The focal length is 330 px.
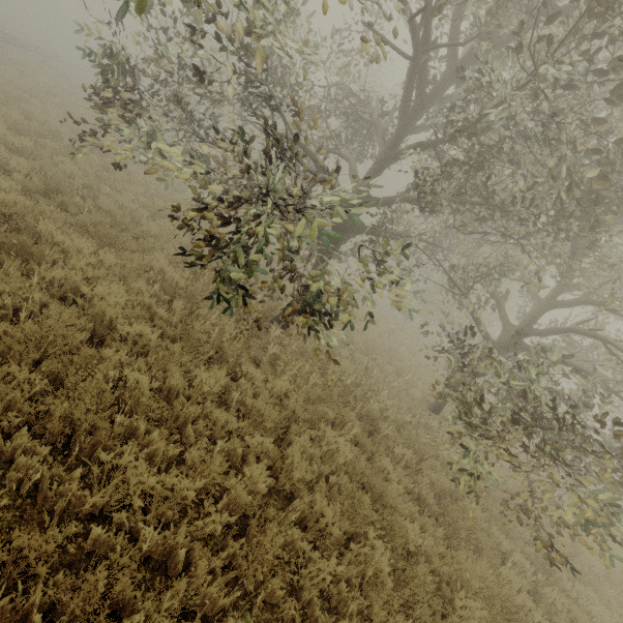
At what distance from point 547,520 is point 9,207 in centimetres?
1540

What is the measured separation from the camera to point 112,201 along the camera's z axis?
31.7ft

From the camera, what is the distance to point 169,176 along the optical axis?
6.68 m

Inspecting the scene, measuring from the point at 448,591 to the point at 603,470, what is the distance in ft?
9.11

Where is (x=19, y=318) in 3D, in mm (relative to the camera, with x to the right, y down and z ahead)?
(-4181, 95, 4694)

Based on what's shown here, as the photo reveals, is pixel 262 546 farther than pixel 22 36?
No

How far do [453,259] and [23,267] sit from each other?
75.9ft

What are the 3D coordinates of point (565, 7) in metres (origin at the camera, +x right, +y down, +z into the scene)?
(4.69, -5.62, 6.15)

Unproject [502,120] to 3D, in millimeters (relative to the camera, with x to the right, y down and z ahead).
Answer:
(3239, -3243, 5642)

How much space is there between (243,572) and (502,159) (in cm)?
800

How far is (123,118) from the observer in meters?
7.10

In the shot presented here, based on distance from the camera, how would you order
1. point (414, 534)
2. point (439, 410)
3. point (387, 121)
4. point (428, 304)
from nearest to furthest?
point (414, 534) < point (387, 121) < point (439, 410) < point (428, 304)

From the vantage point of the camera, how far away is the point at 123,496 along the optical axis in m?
3.24

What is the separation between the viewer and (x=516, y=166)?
6102 mm

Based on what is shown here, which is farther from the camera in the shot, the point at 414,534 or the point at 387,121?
the point at 387,121

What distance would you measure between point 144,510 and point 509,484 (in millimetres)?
9770

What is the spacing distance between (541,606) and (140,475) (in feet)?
24.4

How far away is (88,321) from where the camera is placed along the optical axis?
5205mm

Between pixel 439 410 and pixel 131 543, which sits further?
pixel 439 410

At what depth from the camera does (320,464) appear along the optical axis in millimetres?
5601

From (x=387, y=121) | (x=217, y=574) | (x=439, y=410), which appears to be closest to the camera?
(x=217, y=574)

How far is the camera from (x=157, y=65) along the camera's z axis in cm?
762
